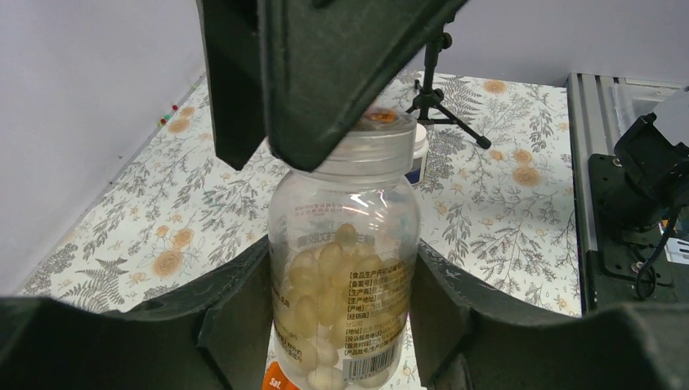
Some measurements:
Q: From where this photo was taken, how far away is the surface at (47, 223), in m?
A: 0.521 metres
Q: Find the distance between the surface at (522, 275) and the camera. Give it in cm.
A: 43.0 centimetres
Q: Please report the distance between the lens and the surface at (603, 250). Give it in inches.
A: 16.9 inches
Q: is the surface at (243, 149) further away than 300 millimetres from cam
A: No
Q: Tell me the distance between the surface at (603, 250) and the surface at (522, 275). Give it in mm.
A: 106 millimetres
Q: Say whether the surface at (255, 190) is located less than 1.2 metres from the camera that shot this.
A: Yes
